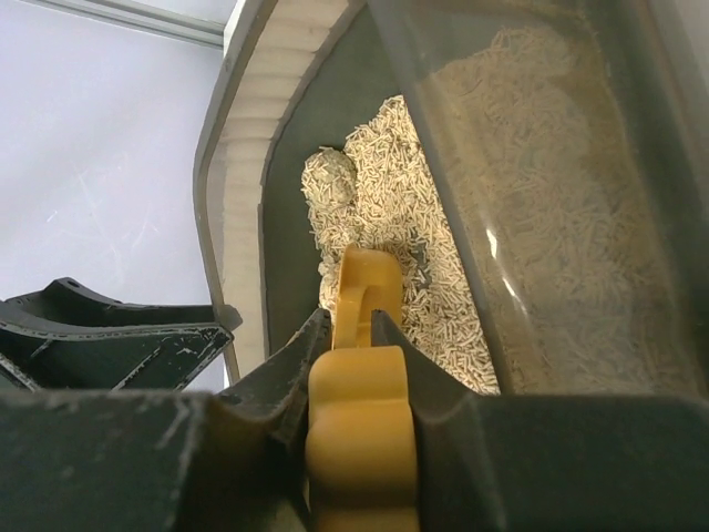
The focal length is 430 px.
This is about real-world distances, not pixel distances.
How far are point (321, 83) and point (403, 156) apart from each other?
0.060 meters

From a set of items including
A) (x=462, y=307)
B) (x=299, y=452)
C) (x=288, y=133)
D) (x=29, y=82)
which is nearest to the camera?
(x=299, y=452)

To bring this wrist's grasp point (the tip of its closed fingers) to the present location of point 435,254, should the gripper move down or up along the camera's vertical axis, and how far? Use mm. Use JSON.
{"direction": "up", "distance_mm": 25}

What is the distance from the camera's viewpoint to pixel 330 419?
0.233ft

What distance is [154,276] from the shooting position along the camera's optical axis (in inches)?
27.72

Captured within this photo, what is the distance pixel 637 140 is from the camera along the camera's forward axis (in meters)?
0.085

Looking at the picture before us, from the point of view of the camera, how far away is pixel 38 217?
2.056 feet

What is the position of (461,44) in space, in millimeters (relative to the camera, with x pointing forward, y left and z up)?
(84, -21, 44)

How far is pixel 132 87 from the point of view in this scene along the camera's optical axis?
27.30 inches

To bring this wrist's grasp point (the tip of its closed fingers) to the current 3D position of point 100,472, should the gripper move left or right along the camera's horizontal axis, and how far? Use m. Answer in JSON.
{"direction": "left", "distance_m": 0.017}

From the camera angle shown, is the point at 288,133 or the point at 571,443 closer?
the point at 571,443

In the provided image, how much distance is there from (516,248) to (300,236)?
0.806 feet

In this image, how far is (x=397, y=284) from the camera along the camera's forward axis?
0.211m

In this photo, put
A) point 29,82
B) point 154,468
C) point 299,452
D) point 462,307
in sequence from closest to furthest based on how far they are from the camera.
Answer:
point 154,468, point 299,452, point 462,307, point 29,82

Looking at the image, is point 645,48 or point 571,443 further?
point 645,48

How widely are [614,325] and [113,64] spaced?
0.817 meters

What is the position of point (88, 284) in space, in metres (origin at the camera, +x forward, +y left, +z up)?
(0.657, 0.412, -0.023)

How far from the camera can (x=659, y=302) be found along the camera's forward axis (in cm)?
7.7

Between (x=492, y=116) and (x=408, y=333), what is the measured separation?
17.1 cm

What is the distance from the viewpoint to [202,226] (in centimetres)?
26.0

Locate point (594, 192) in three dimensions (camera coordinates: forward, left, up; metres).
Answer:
(0.081, -0.045, 0.014)

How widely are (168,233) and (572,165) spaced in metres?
0.728

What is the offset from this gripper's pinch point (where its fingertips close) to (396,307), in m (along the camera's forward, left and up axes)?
(0.055, -0.020, -0.001)

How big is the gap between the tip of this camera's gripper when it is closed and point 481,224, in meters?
0.078

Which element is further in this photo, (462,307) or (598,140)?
(462,307)

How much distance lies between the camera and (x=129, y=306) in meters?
0.287
